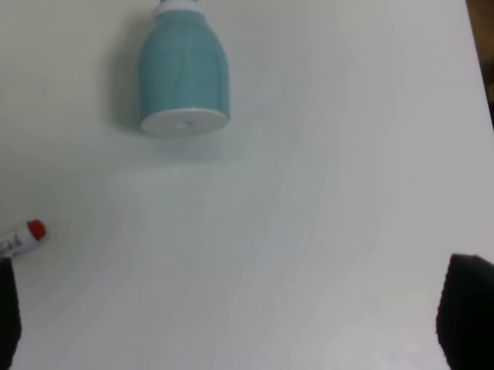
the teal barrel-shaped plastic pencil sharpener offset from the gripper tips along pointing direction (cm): 22
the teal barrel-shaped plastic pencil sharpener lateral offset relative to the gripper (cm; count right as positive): -2
